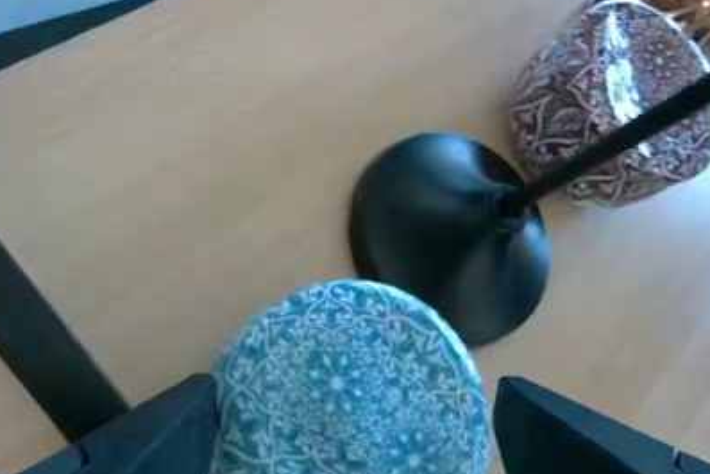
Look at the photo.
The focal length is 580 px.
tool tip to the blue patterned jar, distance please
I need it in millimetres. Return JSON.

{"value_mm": 7}

